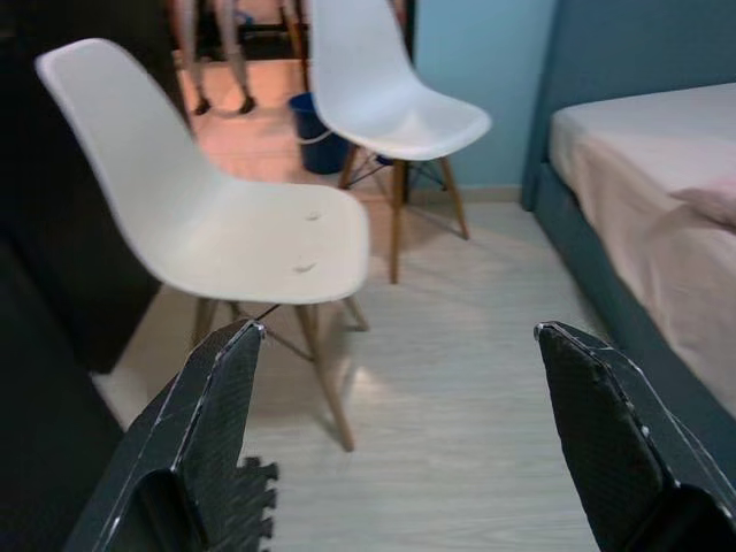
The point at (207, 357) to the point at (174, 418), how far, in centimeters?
~1.5 cm
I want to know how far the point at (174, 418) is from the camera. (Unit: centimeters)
The depth is 7.3 cm.
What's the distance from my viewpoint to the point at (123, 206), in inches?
It's 28.5 in away.
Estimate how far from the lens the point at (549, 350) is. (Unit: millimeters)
102 mm, roughly.
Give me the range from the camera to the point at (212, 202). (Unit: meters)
About 0.929 m.
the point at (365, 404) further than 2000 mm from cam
No.
